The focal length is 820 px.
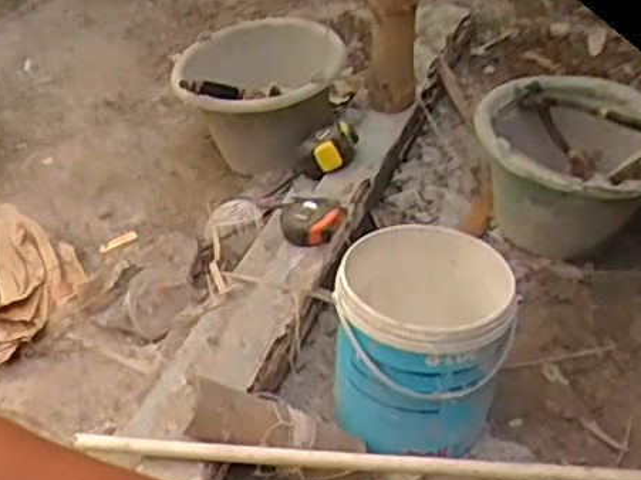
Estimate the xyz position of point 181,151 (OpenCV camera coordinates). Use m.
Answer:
(-0.224, -0.143, 1.316)

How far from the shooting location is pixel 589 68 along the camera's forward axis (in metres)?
1.639

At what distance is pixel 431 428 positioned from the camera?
2.664ft

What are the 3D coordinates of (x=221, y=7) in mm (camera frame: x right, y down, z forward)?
(-221, -516, 1826)

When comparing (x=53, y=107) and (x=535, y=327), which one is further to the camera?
(x=53, y=107)

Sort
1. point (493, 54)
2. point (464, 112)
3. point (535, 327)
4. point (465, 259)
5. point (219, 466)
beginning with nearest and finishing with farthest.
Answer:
1. point (219, 466)
2. point (465, 259)
3. point (535, 327)
4. point (464, 112)
5. point (493, 54)

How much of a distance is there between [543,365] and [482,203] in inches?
11.64

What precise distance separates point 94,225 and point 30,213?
0.359 feet

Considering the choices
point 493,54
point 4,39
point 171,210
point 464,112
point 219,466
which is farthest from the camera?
point 4,39

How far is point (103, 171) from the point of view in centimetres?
126.7

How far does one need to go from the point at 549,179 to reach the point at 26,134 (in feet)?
2.953

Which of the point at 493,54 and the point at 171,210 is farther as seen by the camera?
the point at 493,54

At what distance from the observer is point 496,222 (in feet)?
3.872

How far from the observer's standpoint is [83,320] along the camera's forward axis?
1.040 metres

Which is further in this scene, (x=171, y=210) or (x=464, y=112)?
(x=464, y=112)

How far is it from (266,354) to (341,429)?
0.112 metres

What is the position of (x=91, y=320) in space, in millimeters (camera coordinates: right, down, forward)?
(-291, 102, 1032)

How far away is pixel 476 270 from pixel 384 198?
0.377 metres

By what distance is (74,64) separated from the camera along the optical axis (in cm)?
165.9

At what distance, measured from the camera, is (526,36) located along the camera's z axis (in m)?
1.692

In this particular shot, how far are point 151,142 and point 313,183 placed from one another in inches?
13.32

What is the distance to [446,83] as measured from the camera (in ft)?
4.585

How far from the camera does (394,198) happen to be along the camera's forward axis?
122.6 centimetres
